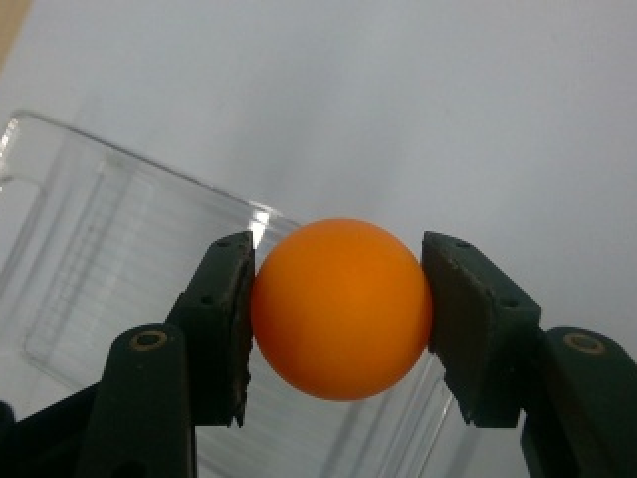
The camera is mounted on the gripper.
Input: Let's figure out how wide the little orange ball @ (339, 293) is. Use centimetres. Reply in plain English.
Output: The physical width of the little orange ball @ (339, 293) comes out to 3.3 centimetres.
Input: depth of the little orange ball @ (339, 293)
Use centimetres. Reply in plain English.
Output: The camera is separated from the little orange ball @ (339, 293) by 7.3 centimetres.
